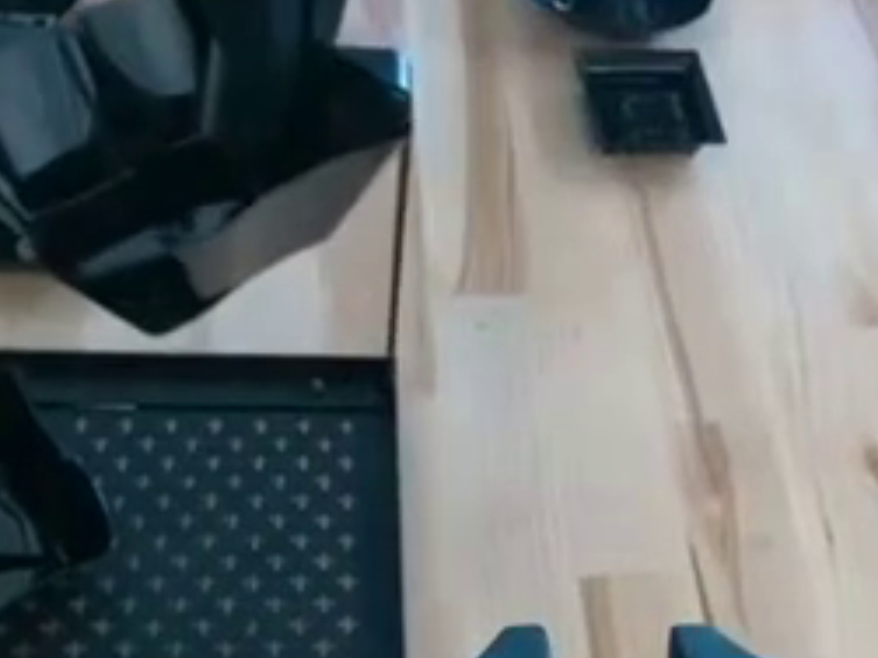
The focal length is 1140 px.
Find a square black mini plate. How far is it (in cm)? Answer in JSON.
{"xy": [652, 110], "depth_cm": 52.6}
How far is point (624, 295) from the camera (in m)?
0.481
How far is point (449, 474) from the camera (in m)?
0.425
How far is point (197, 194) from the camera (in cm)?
24.9
